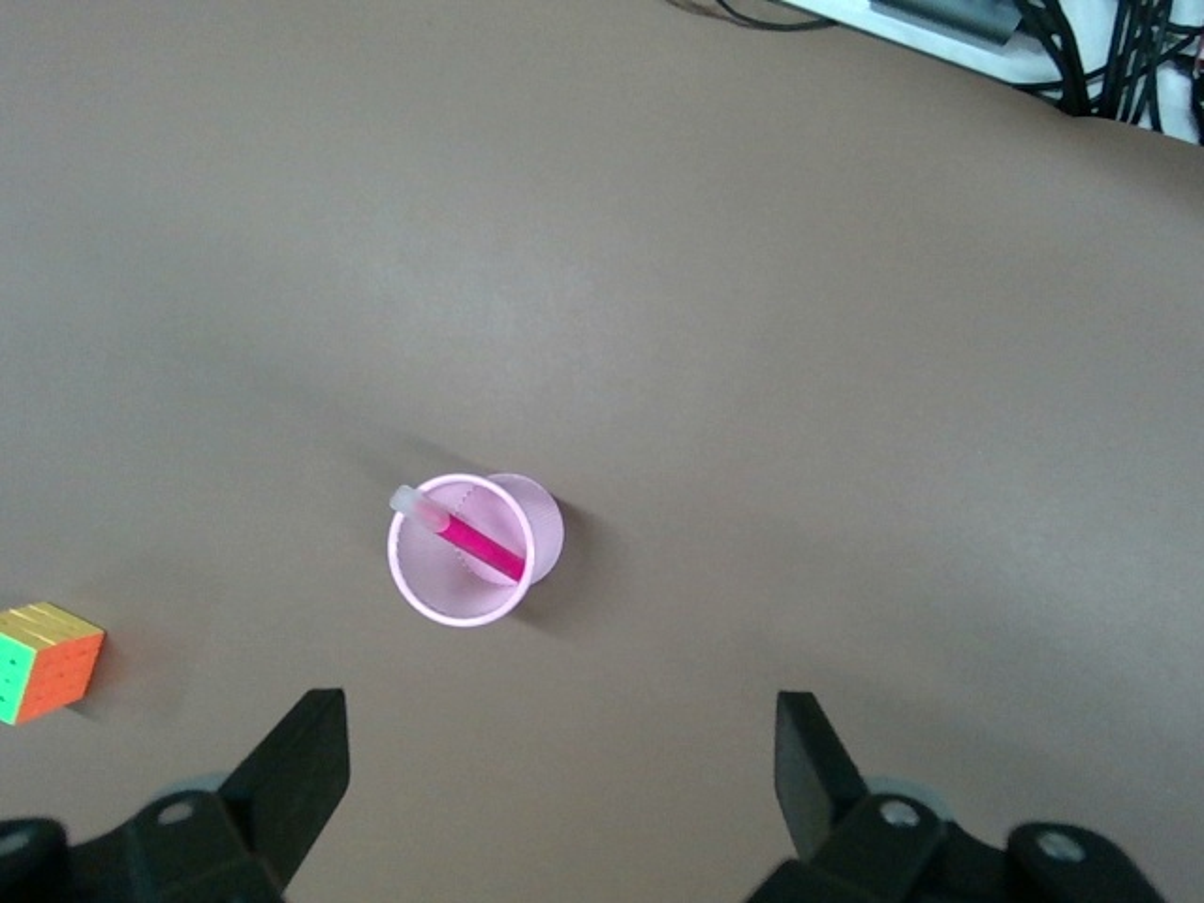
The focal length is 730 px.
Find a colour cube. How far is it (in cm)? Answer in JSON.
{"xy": [47, 659], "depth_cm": 52.8}
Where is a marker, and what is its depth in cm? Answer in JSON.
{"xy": [484, 546], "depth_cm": 46.4}
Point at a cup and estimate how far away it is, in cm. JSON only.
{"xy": [540, 518], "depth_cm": 45.8}
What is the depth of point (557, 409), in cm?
51.4
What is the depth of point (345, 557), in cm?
54.2
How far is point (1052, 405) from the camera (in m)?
0.464
